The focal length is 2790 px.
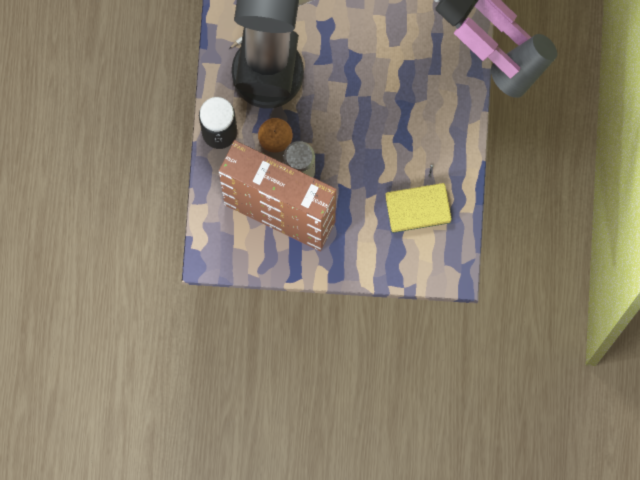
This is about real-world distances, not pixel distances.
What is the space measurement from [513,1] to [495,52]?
3.671ft

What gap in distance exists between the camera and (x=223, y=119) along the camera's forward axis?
472.8cm

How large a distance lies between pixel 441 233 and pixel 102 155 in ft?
3.154

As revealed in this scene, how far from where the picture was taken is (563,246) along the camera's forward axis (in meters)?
5.516

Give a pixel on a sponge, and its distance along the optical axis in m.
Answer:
(418, 207), 4.830 m

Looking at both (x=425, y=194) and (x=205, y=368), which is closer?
(x=425, y=194)

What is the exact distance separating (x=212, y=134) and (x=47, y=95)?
2.939 feet

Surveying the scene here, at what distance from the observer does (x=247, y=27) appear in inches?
172.26

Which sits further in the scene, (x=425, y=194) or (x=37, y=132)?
(x=37, y=132)

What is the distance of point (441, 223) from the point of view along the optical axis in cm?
483.8

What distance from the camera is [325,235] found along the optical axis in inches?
188.11

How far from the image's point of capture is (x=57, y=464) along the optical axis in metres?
5.439

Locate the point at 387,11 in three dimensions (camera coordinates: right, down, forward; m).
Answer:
(0.119, -0.403, 4.918)

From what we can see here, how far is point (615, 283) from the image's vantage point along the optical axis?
4977mm

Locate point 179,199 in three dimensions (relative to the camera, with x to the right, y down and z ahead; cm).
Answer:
(-27.9, -8.0, 553.1)

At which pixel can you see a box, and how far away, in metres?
[278,195], 4.549 metres

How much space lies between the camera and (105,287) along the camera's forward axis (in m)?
5.500

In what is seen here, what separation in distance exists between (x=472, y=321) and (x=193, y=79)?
738 millimetres
